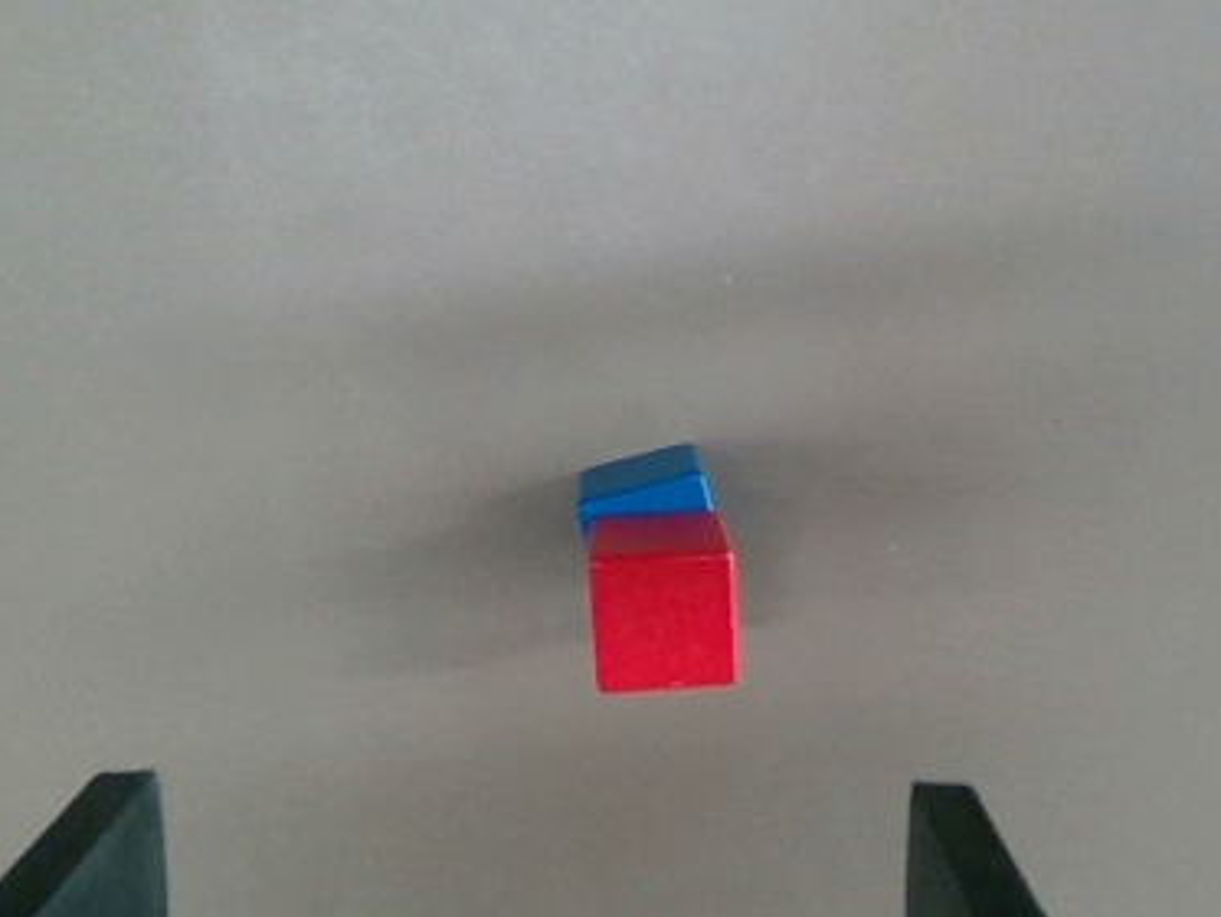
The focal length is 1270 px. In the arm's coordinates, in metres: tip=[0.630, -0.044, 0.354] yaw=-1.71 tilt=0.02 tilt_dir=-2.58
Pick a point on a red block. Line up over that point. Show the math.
Red block: pixel (662, 571)
Going straight down, the gripper lands at: (586, 381)
Error right in the image ≈ 0.026 m
Error up in the image ≈ -0.051 m
Image right, in the arm's axes = (cos(yaw), sin(yaw)) = (cos(-1.71), sin(-1.71)) = (-0.139, -0.990)
Image up, in the arm's axes = (-sin(yaw), cos(yaw)) = (0.990, -0.139)
Move = error right × image right + error up × image up = 0.026 × (-0.139, -0.990) + (-0.051) × (0.990, -0.139) = (-0.054, -0.019) m
Target = tip + move = (0.630, -0.044) + (-0.054, -0.019) = (0.576, -0.063) m
Distance to move = √((-0.054)² + (-0.019)²) = 0.057 m
Lined up before the move (within 0.02 m)? 0.057 ≥ 0.02, so no
